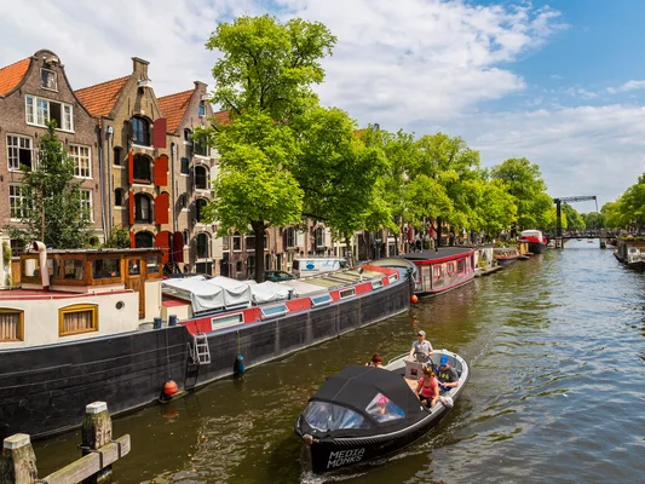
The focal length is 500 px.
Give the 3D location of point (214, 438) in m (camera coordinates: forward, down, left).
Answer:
(13.44, 5.29, 2.90)

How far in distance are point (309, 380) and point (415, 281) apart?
2094cm

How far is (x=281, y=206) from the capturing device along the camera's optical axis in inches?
1068

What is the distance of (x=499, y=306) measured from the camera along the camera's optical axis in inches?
1351

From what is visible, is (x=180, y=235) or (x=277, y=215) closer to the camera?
(x=277, y=215)

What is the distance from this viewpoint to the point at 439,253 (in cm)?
4508

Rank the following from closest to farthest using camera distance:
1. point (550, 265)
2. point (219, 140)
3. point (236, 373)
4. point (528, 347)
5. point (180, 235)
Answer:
point (236, 373) → point (528, 347) → point (219, 140) → point (180, 235) → point (550, 265)

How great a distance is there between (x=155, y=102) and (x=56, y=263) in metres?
24.0

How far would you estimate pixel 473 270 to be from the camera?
51.7 m

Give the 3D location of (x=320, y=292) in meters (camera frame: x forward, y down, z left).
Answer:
(24.63, 2.47, 0.12)

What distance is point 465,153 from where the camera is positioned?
205 feet

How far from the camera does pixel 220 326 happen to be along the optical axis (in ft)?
58.3

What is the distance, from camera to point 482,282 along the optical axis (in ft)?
161

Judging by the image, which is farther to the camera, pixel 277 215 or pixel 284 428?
pixel 277 215

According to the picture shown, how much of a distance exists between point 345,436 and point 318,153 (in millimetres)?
21066

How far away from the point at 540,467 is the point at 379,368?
4.49 m

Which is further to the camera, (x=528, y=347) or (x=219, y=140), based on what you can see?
(x=219, y=140)

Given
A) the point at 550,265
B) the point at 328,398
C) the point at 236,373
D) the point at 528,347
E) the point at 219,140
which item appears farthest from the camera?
the point at 550,265

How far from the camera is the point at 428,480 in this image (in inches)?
460

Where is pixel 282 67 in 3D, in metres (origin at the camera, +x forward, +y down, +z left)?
(28.50, -9.96, 2.28)

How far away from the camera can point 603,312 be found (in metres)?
31.6

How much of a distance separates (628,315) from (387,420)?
25.4 meters

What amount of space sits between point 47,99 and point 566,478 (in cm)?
3149
